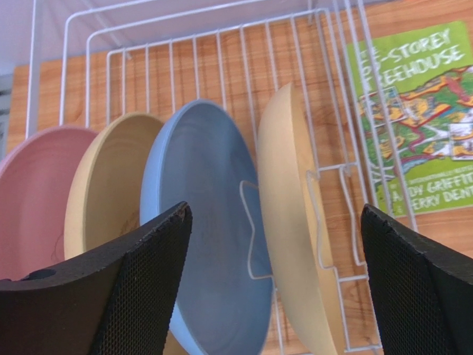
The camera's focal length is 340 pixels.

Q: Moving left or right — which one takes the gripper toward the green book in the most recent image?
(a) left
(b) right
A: (b)
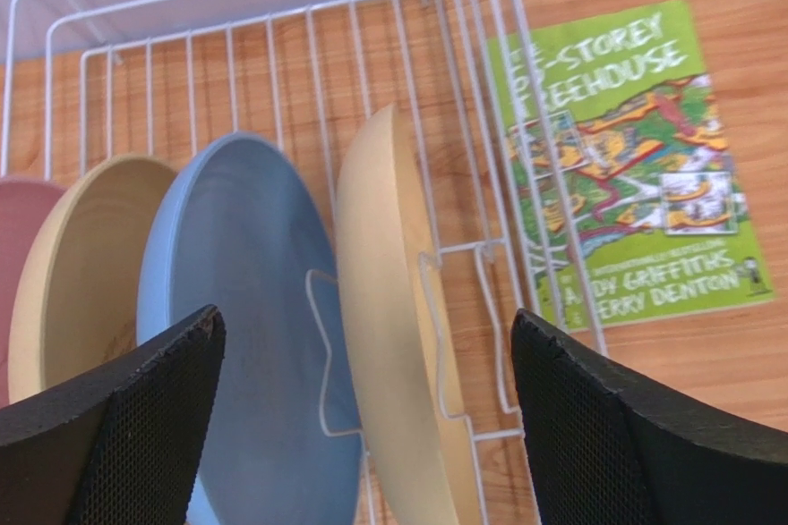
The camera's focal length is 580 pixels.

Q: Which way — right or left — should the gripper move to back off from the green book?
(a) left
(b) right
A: (a)
